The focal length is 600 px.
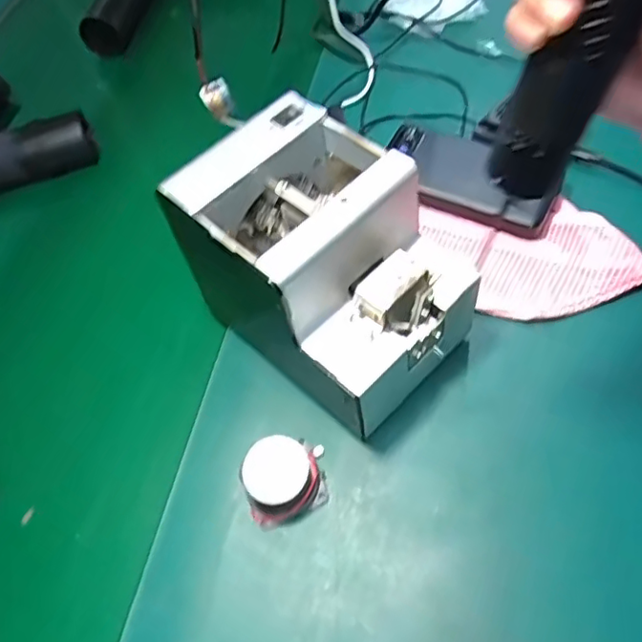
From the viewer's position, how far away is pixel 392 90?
644mm

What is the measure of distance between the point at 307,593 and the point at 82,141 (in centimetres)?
50.3

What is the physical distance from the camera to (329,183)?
457 millimetres

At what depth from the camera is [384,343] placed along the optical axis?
0.388 meters

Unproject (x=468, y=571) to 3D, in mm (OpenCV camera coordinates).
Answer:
(95, 161, 389)

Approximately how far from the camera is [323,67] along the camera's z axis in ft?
2.244

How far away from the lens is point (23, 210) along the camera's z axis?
2.287ft

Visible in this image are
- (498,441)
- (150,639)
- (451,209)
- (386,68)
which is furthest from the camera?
(386,68)

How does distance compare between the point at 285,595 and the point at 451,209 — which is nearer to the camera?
the point at 285,595

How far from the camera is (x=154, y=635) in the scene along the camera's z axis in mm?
377

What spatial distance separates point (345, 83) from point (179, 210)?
35.3 centimetres

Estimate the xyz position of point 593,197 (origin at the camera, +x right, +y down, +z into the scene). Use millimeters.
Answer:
(254, -115, 563)

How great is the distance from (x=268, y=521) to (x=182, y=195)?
0.223 m

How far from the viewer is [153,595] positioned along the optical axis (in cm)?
38.9

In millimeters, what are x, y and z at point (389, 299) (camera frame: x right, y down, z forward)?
(43, -13, 378)

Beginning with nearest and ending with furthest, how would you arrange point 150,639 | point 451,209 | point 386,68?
1. point 150,639
2. point 451,209
3. point 386,68

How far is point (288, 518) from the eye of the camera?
16.24 inches

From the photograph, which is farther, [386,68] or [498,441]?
[386,68]

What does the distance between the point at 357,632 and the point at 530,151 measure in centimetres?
29.7

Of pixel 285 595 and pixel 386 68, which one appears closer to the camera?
pixel 285 595

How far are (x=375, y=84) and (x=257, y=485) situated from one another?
0.449 meters

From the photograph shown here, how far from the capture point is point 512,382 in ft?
1.486

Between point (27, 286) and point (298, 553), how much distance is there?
0.499 m
